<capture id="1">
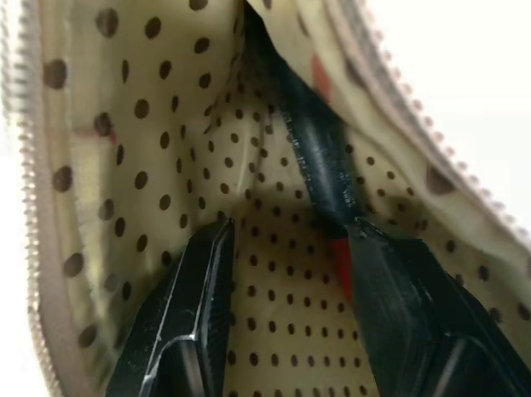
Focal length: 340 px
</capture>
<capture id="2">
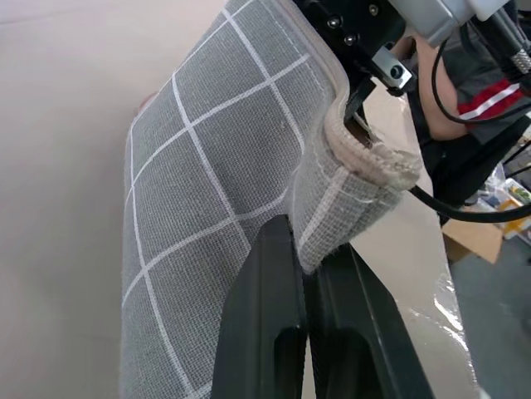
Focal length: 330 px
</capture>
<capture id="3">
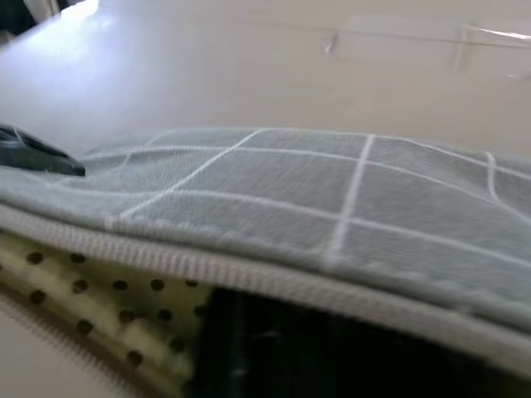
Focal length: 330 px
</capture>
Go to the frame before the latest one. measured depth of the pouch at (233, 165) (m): 0.113
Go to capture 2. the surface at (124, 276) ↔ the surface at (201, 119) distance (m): 0.064
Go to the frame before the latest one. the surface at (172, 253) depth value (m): 0.106
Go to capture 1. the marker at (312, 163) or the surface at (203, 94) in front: surface at (203, 94)
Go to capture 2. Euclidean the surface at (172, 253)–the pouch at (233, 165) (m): 0.036
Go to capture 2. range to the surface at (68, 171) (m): 0.158
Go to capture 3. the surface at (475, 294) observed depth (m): 0.055
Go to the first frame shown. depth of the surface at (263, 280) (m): 0.110
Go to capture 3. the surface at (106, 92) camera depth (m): 0.309
